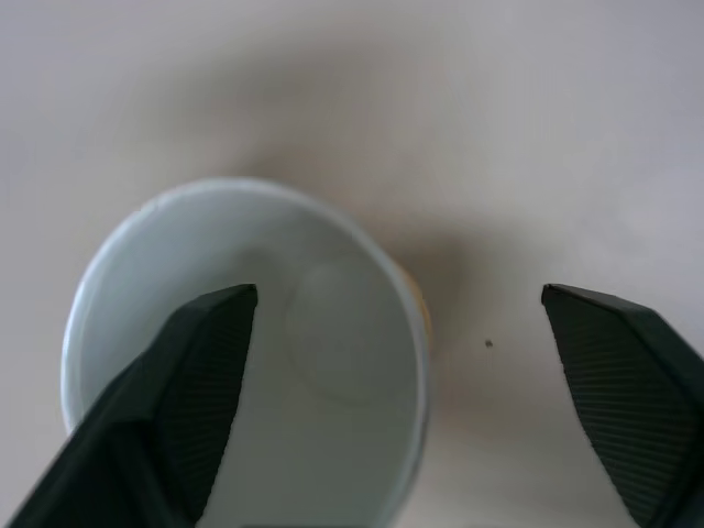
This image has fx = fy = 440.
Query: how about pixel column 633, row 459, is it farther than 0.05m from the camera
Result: yep
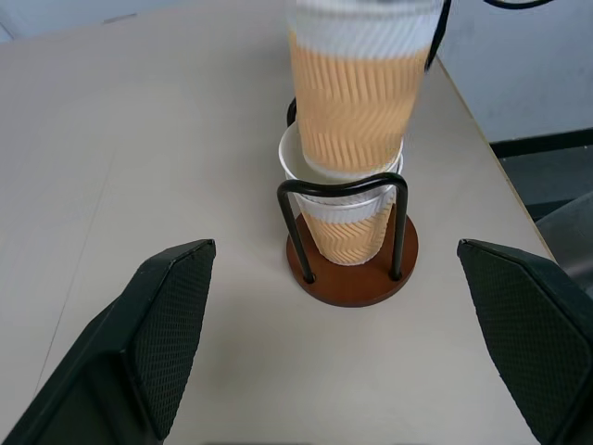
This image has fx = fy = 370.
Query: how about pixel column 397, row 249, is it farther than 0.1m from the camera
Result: yep
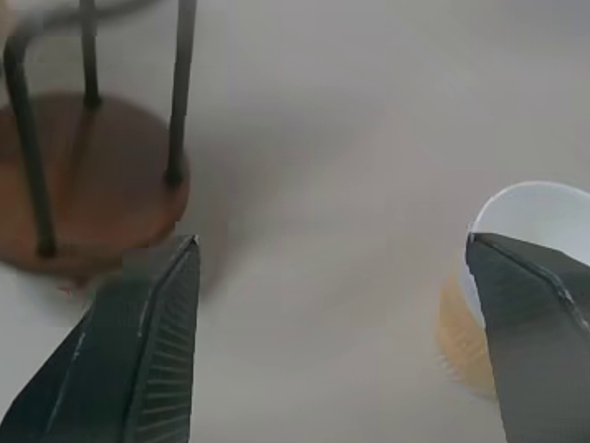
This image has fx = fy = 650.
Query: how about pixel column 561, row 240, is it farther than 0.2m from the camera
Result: yep
